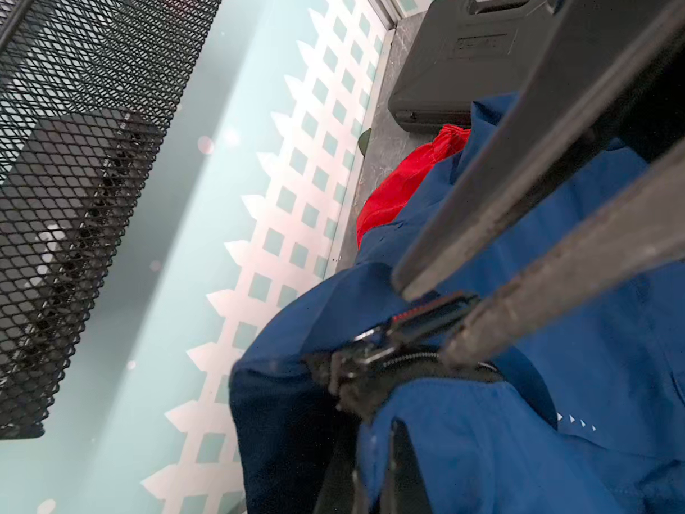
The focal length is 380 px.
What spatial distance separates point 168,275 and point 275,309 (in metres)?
0.153

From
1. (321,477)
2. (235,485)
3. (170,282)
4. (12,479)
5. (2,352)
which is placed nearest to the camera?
(321,477)

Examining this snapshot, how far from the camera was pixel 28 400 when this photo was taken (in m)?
0.195

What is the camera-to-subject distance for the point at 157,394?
420 mm

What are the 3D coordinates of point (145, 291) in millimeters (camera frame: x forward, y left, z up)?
(407, 199, -31)

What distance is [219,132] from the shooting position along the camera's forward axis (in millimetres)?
462

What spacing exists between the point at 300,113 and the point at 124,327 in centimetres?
34.7

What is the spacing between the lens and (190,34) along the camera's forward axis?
249mm

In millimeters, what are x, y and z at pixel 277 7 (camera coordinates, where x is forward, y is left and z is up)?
(522, 89, 332)

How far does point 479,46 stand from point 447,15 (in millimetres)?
92

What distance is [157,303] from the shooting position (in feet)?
1.364

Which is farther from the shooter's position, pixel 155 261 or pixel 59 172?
pixel 155 261

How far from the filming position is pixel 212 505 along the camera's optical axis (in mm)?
468

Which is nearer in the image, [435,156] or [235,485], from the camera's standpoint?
[435,156]

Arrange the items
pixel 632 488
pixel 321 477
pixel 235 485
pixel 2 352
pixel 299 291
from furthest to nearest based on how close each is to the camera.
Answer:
1. pixel 299 291
2. pixel 235 485
3. pixel 632 488
4. pixel 2 352
5. pixel 321 477

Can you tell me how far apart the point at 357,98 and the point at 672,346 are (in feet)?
1.850

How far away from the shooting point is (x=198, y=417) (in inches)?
17.85

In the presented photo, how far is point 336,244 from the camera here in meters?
0.614

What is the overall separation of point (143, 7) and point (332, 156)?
403 mm

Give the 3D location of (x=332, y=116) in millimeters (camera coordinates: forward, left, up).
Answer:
(613, 14, 219)

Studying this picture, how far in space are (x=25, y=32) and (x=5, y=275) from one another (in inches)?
4.09

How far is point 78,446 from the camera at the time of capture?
0.369 m

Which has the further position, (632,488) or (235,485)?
(235,485)
